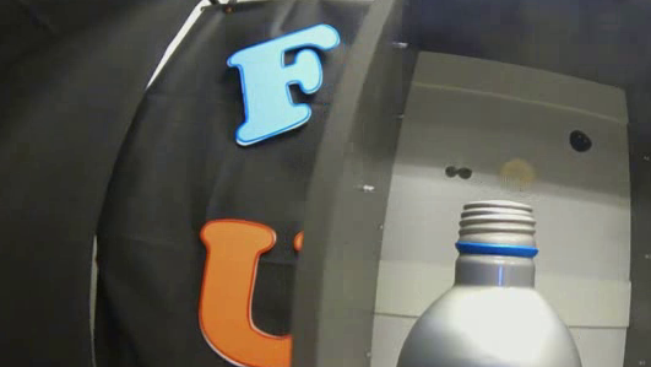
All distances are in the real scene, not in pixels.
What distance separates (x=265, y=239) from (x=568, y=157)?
1.645 ft

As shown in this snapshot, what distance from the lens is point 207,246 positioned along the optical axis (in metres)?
0.688

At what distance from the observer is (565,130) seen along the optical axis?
0.471m

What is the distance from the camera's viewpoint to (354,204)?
0.268m

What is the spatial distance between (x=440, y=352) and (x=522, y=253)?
41 mm

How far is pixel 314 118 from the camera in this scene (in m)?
0.796

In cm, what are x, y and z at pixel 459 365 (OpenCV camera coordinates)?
(3.0, 5.1, 8.2)

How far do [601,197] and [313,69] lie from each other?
0.667 m

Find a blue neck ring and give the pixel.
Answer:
[498,249]

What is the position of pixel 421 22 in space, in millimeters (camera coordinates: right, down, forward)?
(103, -247, 482)

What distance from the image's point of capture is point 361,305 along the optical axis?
0.325 metres

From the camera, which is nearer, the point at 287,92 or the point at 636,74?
the point at 636,74

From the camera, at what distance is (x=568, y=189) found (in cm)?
43.4

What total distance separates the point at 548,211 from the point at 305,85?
23.63 inches

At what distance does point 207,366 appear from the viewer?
596 millimetres

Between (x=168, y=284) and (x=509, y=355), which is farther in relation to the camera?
(x=168, y=284)

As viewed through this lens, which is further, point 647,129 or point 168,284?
point 168,284

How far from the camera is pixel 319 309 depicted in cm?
20.0
